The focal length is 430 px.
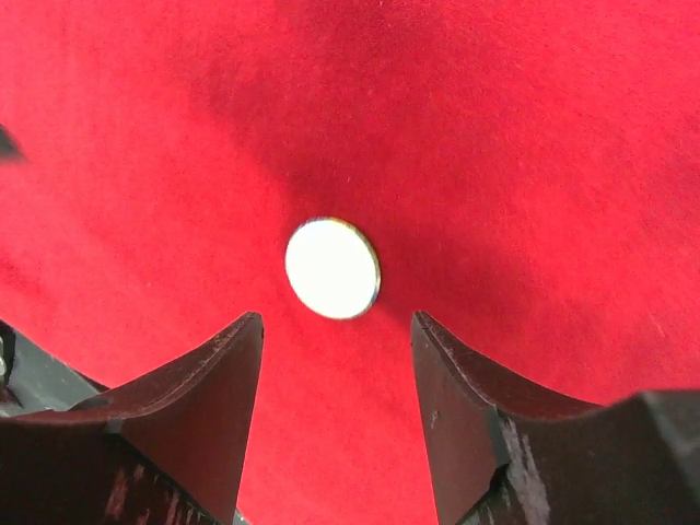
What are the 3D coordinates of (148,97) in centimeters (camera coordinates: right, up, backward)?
(-9.1, 7.4, -18.9)

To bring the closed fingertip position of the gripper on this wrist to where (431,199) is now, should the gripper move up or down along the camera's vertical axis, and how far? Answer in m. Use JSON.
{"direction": "up", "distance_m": 0.042}

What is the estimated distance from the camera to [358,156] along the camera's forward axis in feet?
0.514

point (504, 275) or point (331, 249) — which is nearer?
point (504, 275)

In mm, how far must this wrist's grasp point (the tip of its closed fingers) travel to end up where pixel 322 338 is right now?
48

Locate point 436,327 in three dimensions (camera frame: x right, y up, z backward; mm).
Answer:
(24, -18, -124)

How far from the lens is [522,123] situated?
130mm

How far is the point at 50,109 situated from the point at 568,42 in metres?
0.239

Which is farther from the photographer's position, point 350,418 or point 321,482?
point 321,482

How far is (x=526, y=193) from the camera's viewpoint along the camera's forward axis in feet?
0.448

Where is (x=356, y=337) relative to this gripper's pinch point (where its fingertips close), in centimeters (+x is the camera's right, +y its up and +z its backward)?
(0.7, -1.2, -3.7)

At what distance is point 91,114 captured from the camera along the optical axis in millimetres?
208

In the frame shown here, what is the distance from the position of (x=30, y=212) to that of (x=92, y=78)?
0.112m

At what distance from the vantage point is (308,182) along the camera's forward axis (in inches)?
6.65

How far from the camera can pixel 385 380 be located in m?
0.187

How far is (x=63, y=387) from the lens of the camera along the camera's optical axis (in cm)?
33.0

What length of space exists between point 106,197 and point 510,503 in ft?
0.764

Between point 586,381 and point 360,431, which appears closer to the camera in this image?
point 586,381

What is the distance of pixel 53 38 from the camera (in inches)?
7.94

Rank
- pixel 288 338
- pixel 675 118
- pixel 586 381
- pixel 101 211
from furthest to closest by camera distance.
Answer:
1. pixel 101 211
2. pixel 288 338
3. pixel 586 381
4. pixel 675 118

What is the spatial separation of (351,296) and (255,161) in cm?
6.8

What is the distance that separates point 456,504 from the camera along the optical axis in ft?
0.287

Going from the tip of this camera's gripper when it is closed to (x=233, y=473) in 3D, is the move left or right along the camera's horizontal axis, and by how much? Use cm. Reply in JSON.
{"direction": "left", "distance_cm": 2.5}

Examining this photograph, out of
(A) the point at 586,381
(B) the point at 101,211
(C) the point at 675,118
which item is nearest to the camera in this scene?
(C) the point at 675,118

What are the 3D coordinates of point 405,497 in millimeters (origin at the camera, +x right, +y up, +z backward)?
(25, -113, -207)

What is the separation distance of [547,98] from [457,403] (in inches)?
3.68

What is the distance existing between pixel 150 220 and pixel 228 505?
6.05 inches
